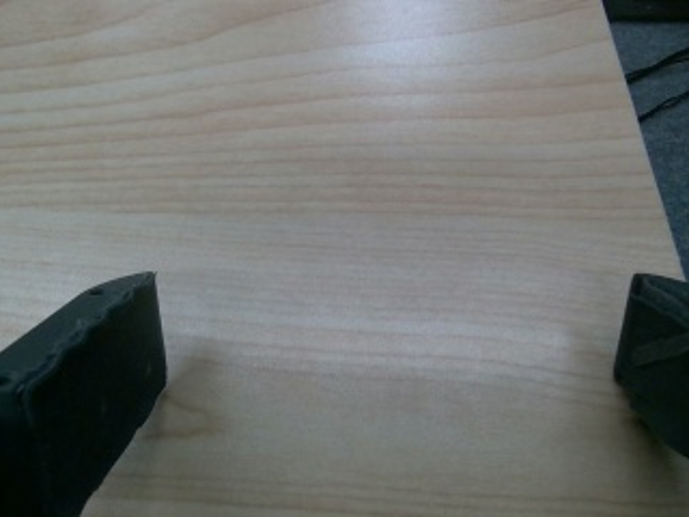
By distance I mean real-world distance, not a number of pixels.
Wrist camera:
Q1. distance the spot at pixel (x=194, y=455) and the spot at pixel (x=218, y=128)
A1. 3 in

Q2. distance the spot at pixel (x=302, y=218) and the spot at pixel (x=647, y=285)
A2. 3 in

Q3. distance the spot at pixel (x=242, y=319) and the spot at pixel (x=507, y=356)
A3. 2 in

